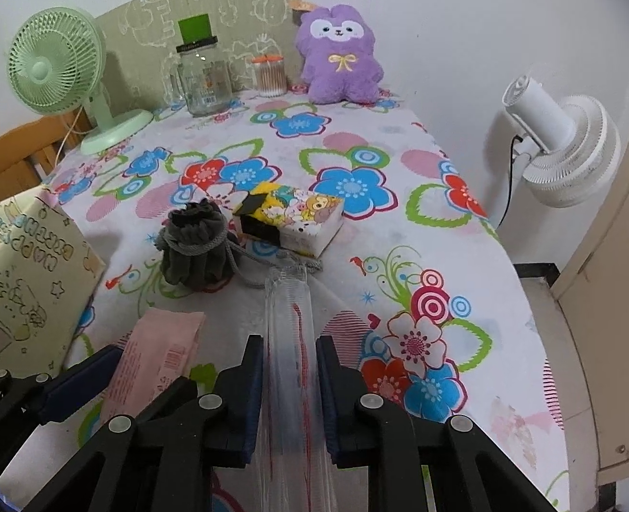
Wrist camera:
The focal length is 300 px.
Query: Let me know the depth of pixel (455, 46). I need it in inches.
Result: approx. 18.3 inches
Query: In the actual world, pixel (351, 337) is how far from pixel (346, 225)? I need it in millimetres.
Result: approx. 98 millimetres
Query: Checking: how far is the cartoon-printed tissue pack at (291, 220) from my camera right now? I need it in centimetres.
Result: approx. 20.1 centimetres
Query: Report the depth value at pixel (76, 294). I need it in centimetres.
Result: approx. 17.4 centimetres
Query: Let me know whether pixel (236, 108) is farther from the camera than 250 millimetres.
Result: yep
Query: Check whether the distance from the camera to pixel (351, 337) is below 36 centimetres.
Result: yep
